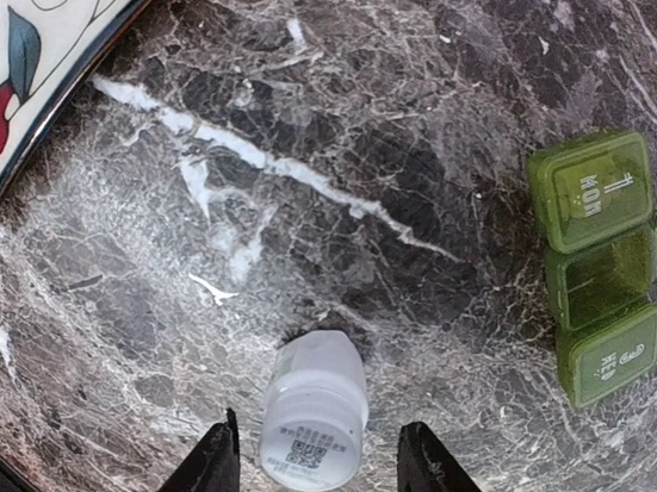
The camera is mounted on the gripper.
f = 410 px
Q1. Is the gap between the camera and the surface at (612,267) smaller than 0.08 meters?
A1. No

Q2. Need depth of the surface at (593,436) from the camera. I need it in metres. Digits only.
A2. 0.151

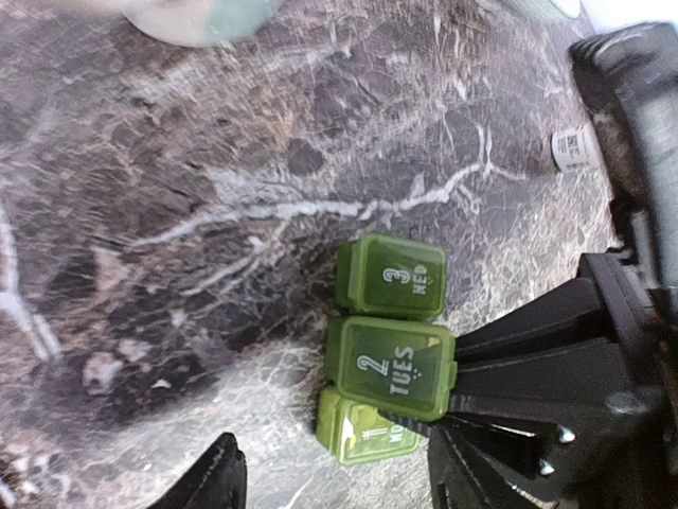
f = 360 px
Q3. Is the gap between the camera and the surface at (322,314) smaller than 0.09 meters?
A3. No

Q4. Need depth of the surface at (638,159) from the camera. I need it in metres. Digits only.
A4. 0.049

